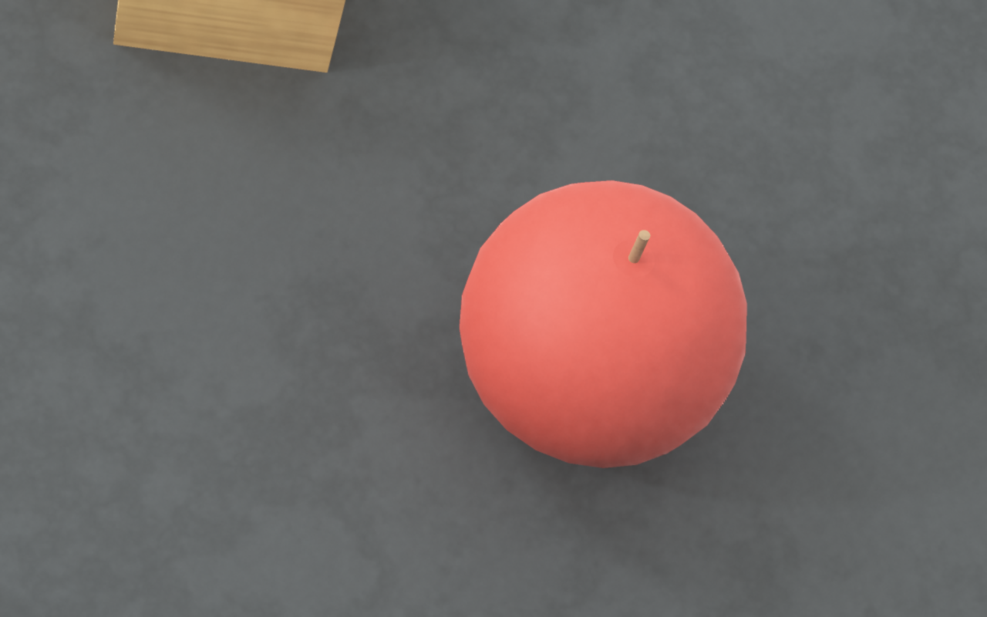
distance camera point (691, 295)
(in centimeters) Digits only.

63.3

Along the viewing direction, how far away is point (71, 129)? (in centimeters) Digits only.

69.2

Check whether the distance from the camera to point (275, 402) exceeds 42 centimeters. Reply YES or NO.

YES

